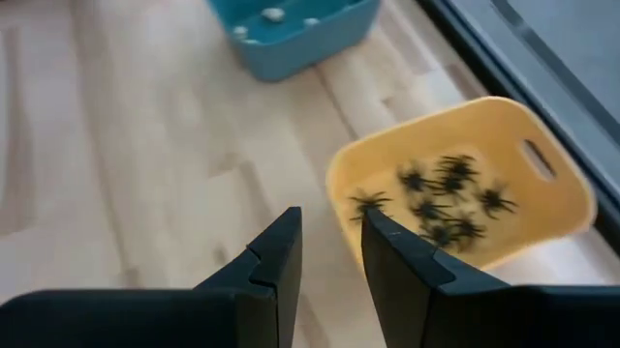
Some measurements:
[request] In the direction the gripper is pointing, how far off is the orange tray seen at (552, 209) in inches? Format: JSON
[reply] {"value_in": 3.7}
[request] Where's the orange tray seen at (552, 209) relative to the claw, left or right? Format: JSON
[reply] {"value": "right"}
